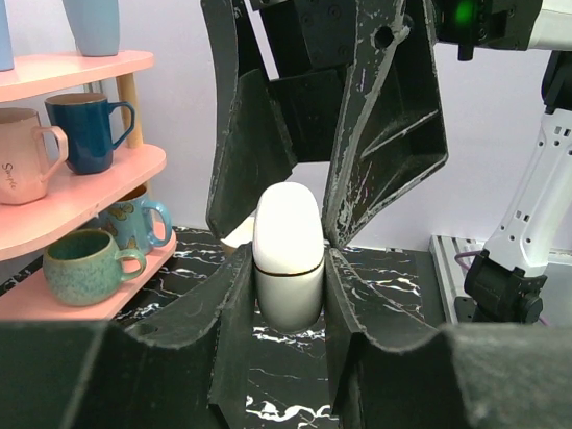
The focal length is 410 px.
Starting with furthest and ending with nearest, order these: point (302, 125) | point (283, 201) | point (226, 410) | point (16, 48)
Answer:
point (16, 48) → point (302, 125) → point (283, 201) → point (226, 410)

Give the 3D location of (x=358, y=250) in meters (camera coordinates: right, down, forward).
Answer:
(0.146, 0.072, 0.814)

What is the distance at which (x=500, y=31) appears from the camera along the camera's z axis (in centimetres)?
25.7

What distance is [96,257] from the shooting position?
22.71 inches

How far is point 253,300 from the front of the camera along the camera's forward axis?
4.97 inches

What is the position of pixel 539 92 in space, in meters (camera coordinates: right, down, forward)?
(0.459, -0.222, 0.717)

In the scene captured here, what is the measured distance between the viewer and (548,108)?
0.445 m

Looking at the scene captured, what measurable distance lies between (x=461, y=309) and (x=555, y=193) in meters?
0.260

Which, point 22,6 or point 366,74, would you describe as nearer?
point 366,74

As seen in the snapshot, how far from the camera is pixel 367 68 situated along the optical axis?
152 mm

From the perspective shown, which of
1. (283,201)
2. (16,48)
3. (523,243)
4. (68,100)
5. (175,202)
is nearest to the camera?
(283,201)

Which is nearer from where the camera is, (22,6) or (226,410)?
(226,410)

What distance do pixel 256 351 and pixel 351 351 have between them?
0.536 meters

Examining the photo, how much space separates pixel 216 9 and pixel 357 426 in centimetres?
19.2

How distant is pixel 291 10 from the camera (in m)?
0.203

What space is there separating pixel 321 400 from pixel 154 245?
39.7 cm

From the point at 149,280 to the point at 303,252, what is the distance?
65.0 cm

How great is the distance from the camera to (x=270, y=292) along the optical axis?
122mm

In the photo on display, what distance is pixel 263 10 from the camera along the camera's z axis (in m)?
0.207

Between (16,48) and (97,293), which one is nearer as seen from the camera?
(97,293)

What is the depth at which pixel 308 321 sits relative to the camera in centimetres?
12.7

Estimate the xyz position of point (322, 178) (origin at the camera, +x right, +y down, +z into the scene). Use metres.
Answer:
(0.076, -0.075, 0.841)
